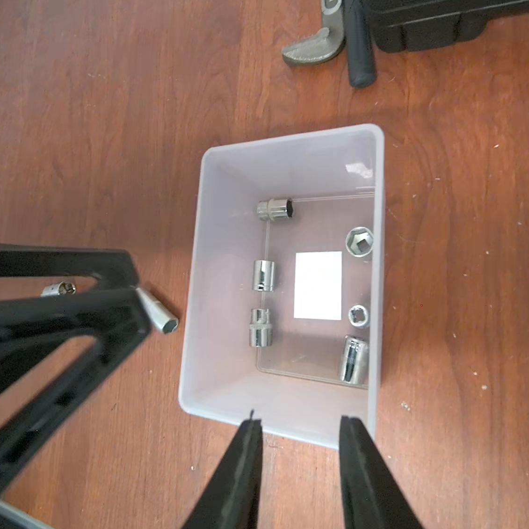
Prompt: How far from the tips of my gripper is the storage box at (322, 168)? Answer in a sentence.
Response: From the fingertips, the distance to the storage box at (322, 168) comes to 5.8 inches.

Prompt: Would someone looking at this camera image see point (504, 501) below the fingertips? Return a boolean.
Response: True.

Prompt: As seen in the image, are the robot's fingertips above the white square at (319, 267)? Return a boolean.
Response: False.

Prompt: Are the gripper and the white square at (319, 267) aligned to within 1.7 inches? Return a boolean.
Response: True

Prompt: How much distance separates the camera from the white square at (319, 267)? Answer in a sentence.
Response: The white square at (319, 267) lies at roughly 9.0 inches from the camera.

